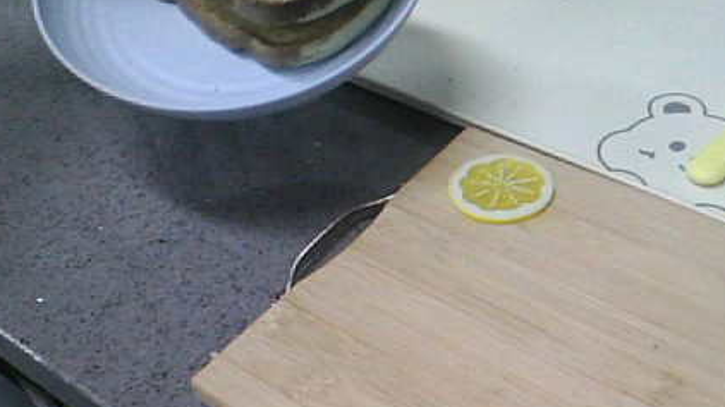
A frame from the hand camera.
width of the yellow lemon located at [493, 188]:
5.8 centimetres
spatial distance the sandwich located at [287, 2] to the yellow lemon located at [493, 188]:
14.6 centimetres
